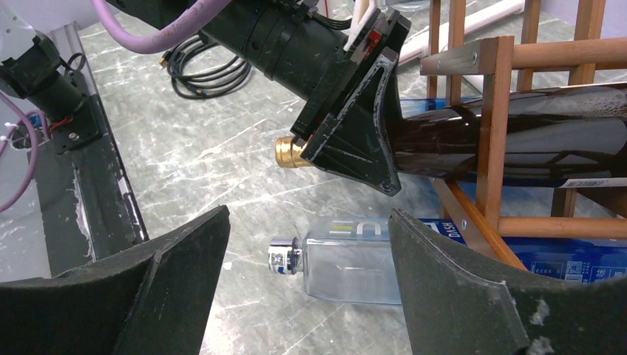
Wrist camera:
**Question:** Find the distance between the point at <55, 292> and the camera. In mm, please. Just the number.
**Answer:** 53

**Question:** Where along the depth axis is the point at <469, 136>, counting from the camera, in mm? Just the number.
**Answer:** 230

**Question:** Find the distance between the point at <263, 200> and the camera. In mm, please. Just the number.
**Answer:** 416

**Question:** Of the point at <87, 89> and the point at <99, 305>, which sits deeper in the scene?
**Answer:** point at <87, 89>

